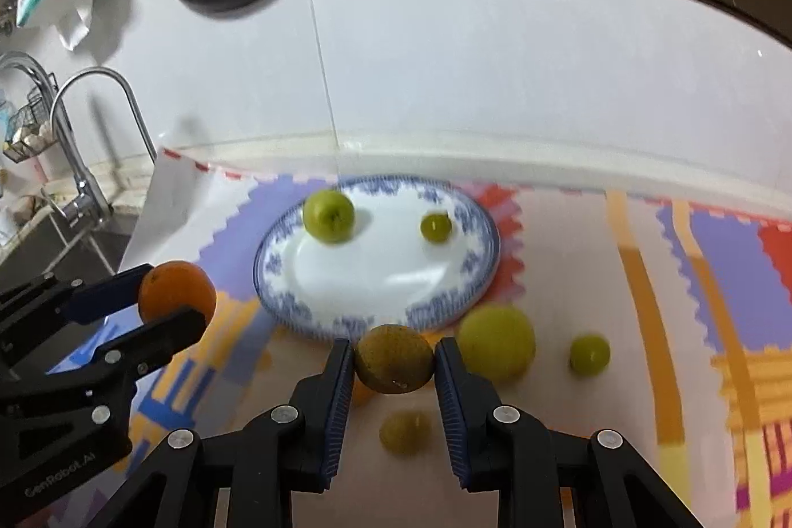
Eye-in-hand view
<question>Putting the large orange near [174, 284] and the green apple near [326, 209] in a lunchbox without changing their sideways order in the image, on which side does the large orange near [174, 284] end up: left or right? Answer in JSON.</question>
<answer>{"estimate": "left"}</answer>
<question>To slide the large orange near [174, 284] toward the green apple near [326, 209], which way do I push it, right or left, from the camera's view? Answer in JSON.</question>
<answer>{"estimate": "right"}</answer>
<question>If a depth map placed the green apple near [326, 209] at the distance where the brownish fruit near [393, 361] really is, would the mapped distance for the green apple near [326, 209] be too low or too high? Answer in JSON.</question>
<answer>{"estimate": "too low"}</answer>
